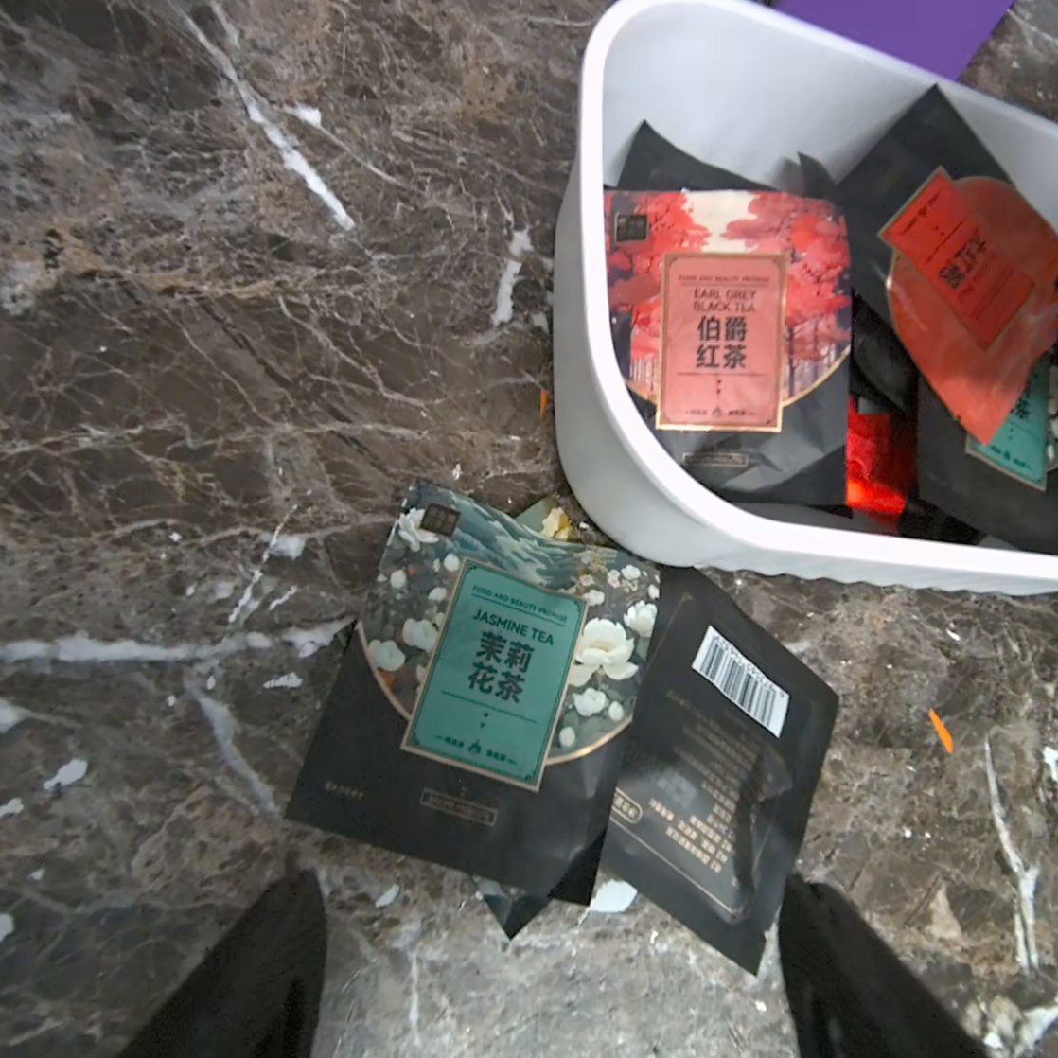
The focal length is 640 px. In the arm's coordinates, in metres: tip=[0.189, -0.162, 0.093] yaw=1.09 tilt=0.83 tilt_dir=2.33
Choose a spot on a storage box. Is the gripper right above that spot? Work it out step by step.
Storage box: at (750, 87)
Going straight down, the gripper lands at: (474, 852)
Error right in the picture ~ 0.077 m
Error up in the picture ~ 0.224 m
Picture right, in the arm's axes = (cos(yaw), sin(yaw)) = (cos(1.09), sin(1.09)) = (0.462, 0.887)
Picture up, in the arm's axes = (-sin(yaw), cos(yaw)) = (-0.887, 0.462)
Move = error right * picture right + error up * picture up = 0.077 * (0.462, 0.887) + 0.224 * (-0.887, 0.462) = (-0.163, 0.172) m
New position = tip + move = (0.189, -0.162) + (-0.163, 0.172) = (0.026, 0.010) m
Distance to move = sqrt((-0.163)**2 + 0.172**2) = 0.237 m
Lined up (within 0.02 m)? 0.237 >= 0.02, so no
